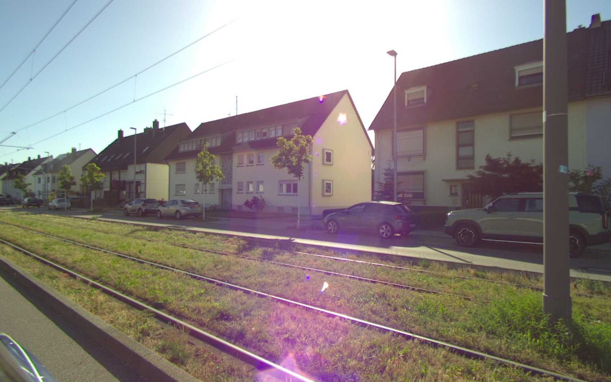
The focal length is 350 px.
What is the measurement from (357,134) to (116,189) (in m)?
38.5

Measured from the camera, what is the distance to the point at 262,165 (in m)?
34.0

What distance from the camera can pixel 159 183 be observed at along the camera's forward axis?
2004 inches

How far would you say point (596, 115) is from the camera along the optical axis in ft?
56.4

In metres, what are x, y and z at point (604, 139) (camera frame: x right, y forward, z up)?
(14.49, 16.94, 2.43)

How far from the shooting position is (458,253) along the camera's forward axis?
1072 centimetres

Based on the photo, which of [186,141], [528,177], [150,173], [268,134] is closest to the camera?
[528,177]

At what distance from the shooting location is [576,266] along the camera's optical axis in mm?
8586

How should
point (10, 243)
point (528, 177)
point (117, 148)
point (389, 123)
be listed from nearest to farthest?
point (10, 243), point (528, 177), point (389, 123), point (117, 148)

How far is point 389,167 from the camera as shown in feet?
81.1

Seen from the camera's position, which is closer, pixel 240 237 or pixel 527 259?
pixel 527 259

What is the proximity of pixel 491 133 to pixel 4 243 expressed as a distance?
23227mm

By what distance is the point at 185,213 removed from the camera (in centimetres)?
2465

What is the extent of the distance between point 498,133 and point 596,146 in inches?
177

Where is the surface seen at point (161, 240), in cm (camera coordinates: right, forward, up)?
(-528, 1312, -178)

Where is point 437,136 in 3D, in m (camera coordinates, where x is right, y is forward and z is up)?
(8.44, 22.42, 3.35)

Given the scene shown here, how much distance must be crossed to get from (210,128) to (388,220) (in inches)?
1459

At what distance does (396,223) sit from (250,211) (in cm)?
2294

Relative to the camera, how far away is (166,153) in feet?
169

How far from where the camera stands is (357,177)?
114 feet

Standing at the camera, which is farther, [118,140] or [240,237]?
[118,140]

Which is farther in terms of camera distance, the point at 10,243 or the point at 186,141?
the point at 186,141

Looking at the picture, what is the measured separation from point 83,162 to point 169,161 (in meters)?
42.6
